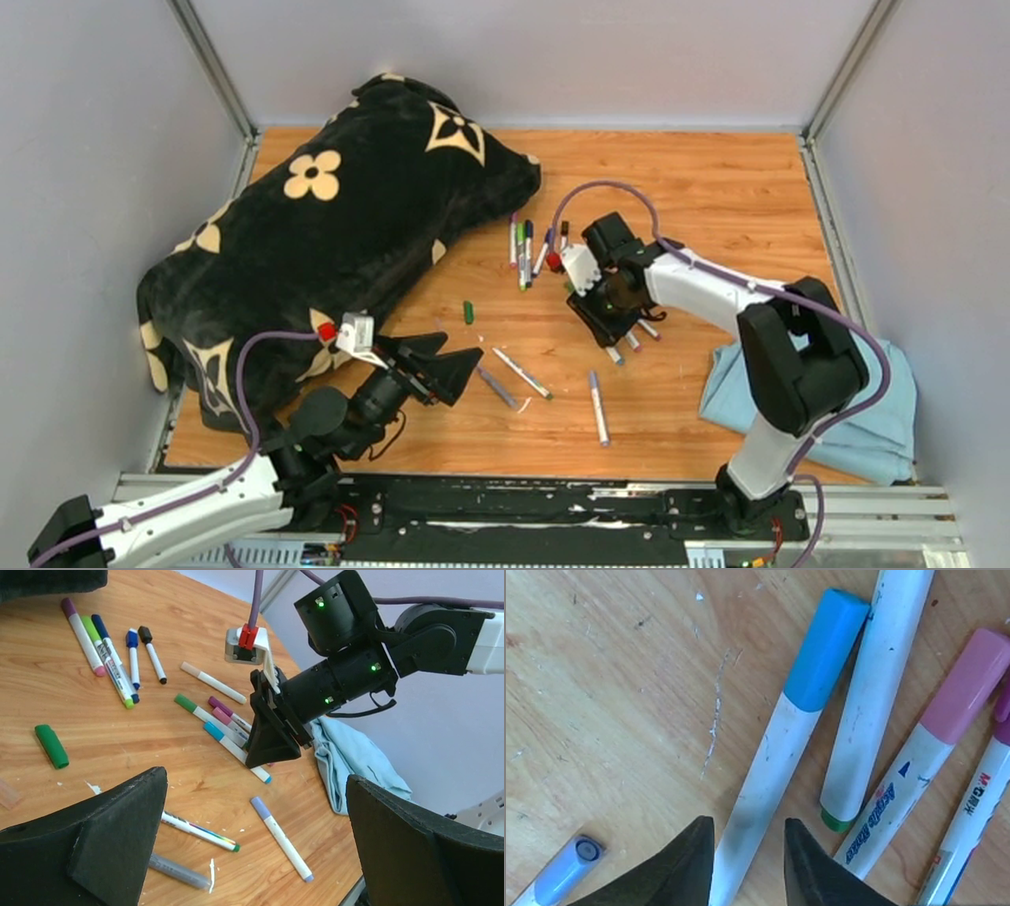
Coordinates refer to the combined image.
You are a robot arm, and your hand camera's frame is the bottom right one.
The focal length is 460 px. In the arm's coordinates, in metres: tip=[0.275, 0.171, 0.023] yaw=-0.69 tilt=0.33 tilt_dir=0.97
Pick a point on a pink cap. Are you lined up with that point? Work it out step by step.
Pink cap: pixel (968, 686)
Where the gripper would land: (748, 827)
Offset right in the picture: about 0.060 m
Offset up in the picture: about 0.050 m
Picture right, in the arm's axes = (cos(yaw), sin(yaw)) = (cos(-0.69), sin(-0.69)) = (0.771, -0.637)
Picture up, in the arm's axes = (-sin(yaw), cos(yaw)) = (0.637, 0.771)
Move = offset right * picture right + offset up * picture up = 0.060 * (0.771, -0.637) + 0.050 * (0.637, 0.771) = (0.078, 0.000) m
Target = tip + move = (0.275, 0.171) + (0.078, 0.000) = (0.353, 0.171) m
Length of the move = sqrt(0.078^2 + 0.000^2) = 0.078 m
Lined up (within 0.02 m)? 0.078 >= 0.02, so no
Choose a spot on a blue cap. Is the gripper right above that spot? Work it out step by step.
Blue cap: pixel (824, 650)
Where the gripper would land: (748, 827)
Offset right in the picture: about 0.021 m
Offset up in the picture: about 0.060 m
Picture right, in the arm's axes = (cos(yaw), sin(yaw)) = (cos(-0.69), sin(-0.69)) = (0.771, -0.637)
Picture up, in the arm's axes = (-sin(yaw), cos(yaw)) = (0.637, 0.771)
Move = offset right * picture right + offset up * picture up = 0.021 * (0.771, -0.637) + 0.060 * (0.637, 0.771) = (0.054, 0.033) m
Target = tip + move = (0.275, 0.171) + (0.054, 0.033) = (0.329, 0.204) m
Length of the move = sqrt(0.054^2 + 0.033^2) = 0.063 m
Lined up (within 0.02 m)? 0.063 >= 0.02, so no
